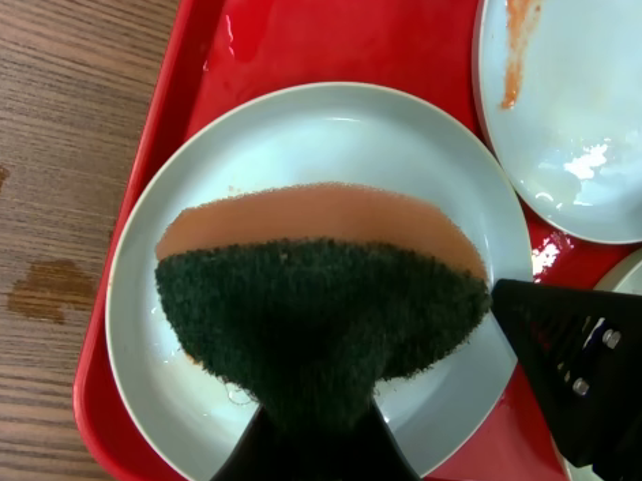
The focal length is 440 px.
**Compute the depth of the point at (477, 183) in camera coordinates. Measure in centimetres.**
20.5

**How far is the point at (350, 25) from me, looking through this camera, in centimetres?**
19.0

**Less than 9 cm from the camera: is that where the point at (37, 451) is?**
No

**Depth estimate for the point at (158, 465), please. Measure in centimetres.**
19.4

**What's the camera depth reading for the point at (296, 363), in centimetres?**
6.9

